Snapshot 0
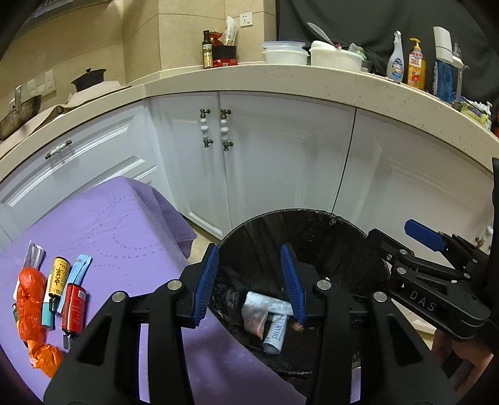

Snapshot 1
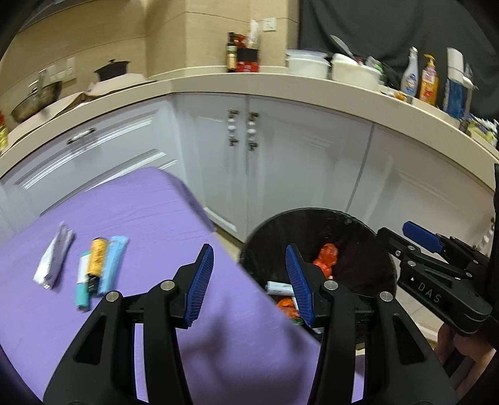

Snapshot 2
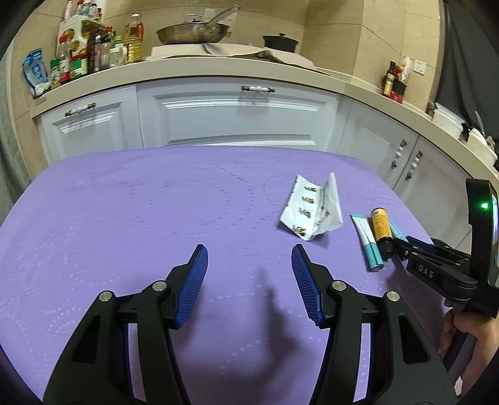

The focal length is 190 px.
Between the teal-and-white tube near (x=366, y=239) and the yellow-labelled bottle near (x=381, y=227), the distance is 3 centimetres.
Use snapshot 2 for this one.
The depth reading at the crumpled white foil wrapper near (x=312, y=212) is 23 centimetres.
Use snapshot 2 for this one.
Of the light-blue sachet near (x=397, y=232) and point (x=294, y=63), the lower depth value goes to the light-blue sachet near (x=397, y=232).
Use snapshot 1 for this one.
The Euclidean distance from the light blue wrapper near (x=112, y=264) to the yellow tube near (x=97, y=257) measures 2 centimetres.
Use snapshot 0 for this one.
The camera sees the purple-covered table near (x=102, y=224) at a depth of 21 centimetres.
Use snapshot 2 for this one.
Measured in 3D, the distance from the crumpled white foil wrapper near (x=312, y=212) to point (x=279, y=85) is 55 centimetres.
